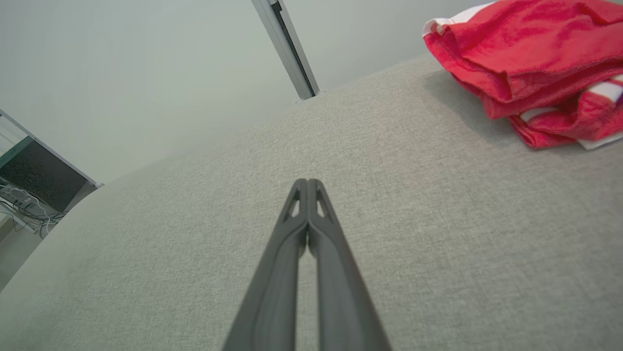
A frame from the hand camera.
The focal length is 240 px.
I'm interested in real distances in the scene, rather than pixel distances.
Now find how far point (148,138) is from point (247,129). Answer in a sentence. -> A string stretched from point (247,129) to point (148,138) would measure 62.1 centimetres.
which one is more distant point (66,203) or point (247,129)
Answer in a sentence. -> Comparing point (66,203) with point (247,129), the object at greater depth is point (66,203).
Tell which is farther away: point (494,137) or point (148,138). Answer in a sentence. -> Of point (494,137) and point (148,138), the one farther from the camera is point (148,138).
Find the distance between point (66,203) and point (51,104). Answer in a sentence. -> A string stretched from point (66,203) to point (51,104) would measure 127.7 centimetres.
